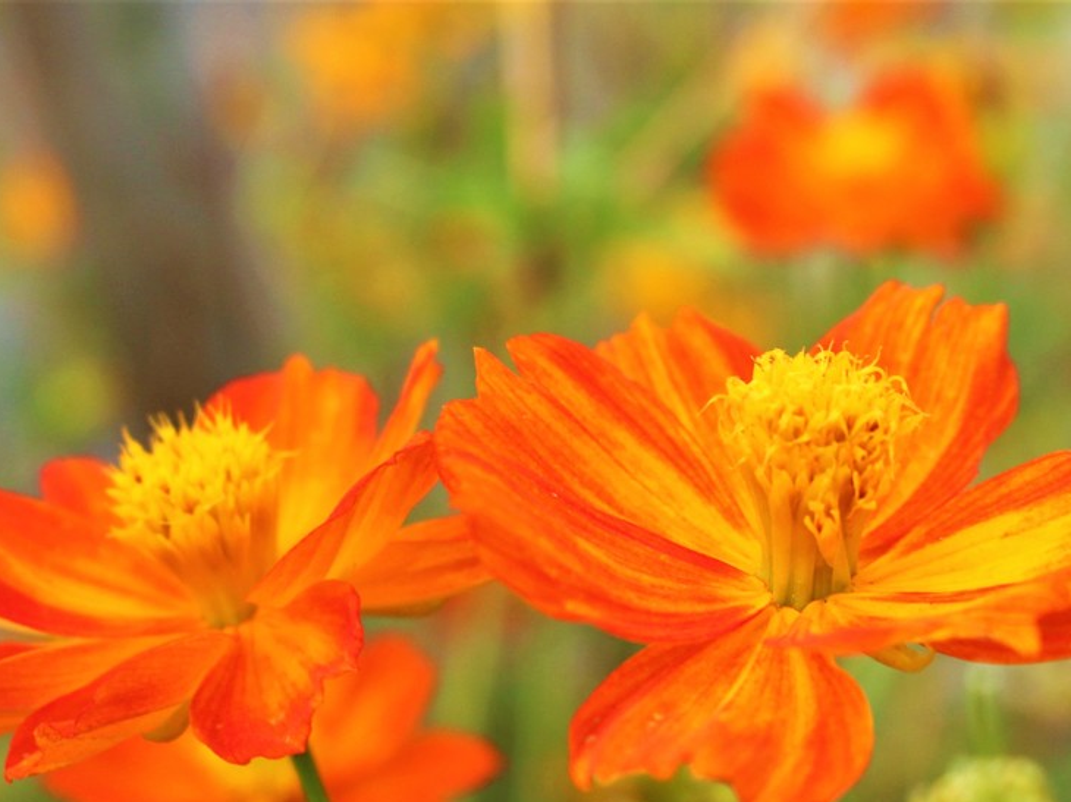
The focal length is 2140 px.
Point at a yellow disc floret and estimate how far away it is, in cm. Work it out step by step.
Pixel: (814, 461)
Endpoints: (803, 606), (823, 354)
Apparent size = √((823 − 803)² + (606 − 354)²) = 253 px
True size ≈ 1.8 cm
Depth = focal length × true size ÷ apparent size = 2140 × 1.8 ÷ 253 = 15.2 cm
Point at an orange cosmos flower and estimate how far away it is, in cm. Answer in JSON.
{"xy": [792, 528], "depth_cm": 15.1}
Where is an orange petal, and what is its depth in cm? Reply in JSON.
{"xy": [1021, 566], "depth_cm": 14.3}
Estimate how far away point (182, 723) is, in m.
0.144
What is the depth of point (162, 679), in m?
0.139
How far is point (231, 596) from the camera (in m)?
0.155
